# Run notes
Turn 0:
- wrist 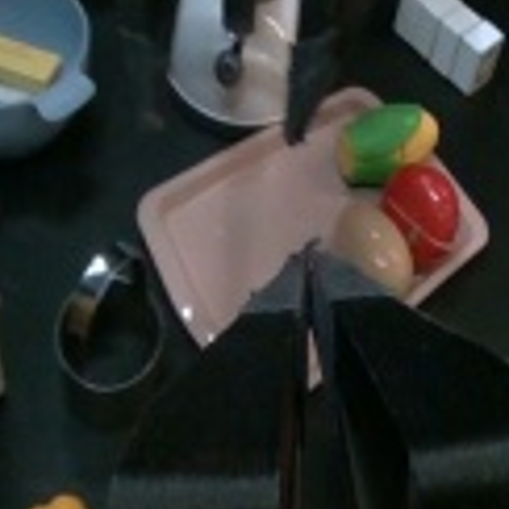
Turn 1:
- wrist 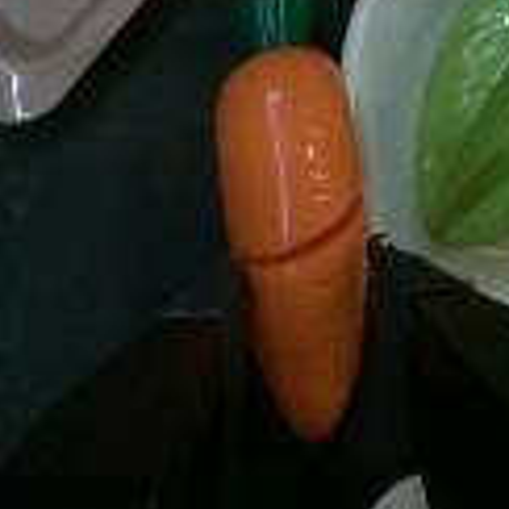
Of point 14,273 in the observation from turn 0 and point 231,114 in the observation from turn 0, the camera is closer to point 14,273 in the observation from turn 0.
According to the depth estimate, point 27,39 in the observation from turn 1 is 0.174 meters from the camera.
